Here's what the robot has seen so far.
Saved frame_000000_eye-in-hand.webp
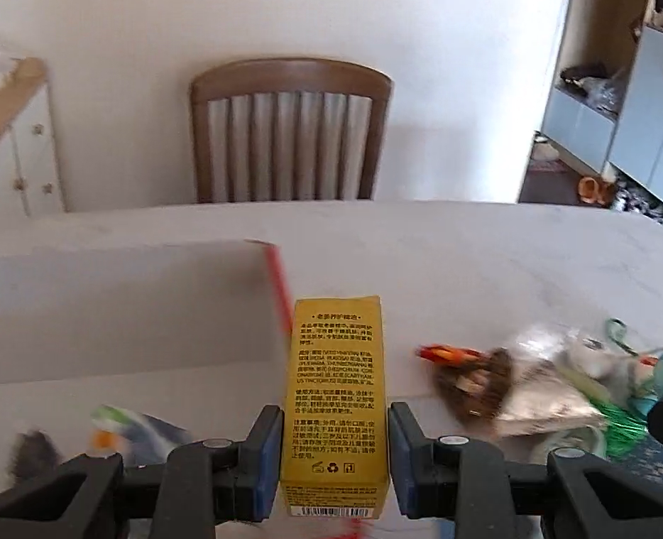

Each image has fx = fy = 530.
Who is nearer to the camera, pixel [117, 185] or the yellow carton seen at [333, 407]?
The yellow carton seen at [333, 407] is nearer the lens.

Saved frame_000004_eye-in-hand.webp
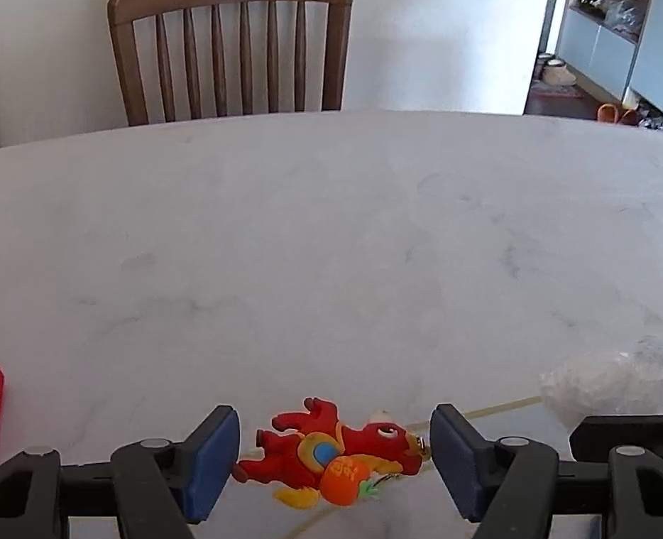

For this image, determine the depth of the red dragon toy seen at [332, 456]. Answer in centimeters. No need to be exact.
Around 14 cm.

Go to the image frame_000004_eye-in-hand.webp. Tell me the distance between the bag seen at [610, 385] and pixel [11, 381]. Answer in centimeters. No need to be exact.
Close to 26 cm.

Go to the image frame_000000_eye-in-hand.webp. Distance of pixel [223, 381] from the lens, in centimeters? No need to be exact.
About 39 cm.

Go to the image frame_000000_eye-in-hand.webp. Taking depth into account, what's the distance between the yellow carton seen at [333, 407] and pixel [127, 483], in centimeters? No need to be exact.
7 cm

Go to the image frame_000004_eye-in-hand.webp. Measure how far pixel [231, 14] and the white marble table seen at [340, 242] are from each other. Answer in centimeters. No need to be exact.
I get 79 cm.

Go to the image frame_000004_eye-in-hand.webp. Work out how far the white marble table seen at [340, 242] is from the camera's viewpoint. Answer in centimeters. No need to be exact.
It's roughly 32 cm from the lens.

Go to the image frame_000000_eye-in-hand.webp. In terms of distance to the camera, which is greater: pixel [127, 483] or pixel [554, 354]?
Pixel [554, 354], by depth.

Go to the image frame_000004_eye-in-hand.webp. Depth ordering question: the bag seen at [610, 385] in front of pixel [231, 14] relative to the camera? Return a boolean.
True

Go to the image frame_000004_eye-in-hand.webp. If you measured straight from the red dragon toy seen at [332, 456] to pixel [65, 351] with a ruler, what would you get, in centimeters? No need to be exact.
Around 17 cm, point to point.

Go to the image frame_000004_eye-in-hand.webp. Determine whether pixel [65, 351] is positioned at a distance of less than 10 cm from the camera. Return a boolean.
False

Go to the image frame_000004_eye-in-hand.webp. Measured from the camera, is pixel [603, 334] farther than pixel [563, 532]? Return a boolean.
True

